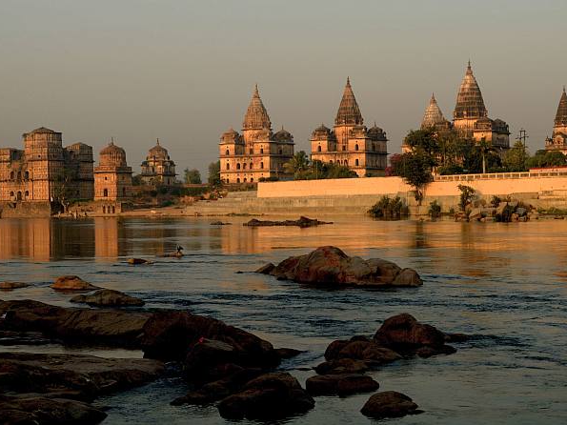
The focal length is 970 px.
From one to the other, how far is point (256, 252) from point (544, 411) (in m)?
38.2

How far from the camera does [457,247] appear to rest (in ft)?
180

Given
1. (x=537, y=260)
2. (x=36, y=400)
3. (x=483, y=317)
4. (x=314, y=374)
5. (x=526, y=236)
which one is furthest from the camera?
(x=526, y=236)

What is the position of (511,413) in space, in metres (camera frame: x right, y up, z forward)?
(4.02, -3.54, 16.99)

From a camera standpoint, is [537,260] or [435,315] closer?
[435,315]

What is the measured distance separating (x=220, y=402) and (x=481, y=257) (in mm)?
31341

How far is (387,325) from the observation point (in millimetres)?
22775

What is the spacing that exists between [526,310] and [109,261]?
26.9 metres

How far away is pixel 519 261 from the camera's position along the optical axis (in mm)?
44088

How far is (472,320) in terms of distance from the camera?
86.5ft

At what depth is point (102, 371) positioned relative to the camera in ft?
63.1

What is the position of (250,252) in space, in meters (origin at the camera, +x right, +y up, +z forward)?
(-1.90, -2.30, 54.93)

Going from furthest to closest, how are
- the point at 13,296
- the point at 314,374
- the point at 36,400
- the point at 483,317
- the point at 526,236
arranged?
the point at 526,236, the point at 13,296, the point at 483,317, the point at 314,374, the point at 36,400

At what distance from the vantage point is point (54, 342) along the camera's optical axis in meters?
23.6

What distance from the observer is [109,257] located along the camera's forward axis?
5259 centimetres

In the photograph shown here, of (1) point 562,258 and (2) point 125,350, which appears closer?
(2) point 125,350

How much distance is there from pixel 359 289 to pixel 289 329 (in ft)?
28.7

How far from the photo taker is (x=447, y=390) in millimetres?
18549

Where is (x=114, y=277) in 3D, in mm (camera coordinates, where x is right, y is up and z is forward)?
(-6981, -2702, 40036)

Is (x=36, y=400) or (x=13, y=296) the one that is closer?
(x=36, y=400)

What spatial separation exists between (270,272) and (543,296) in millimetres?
12805

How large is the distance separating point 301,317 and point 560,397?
1049 centimetres

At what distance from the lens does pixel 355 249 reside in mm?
54558
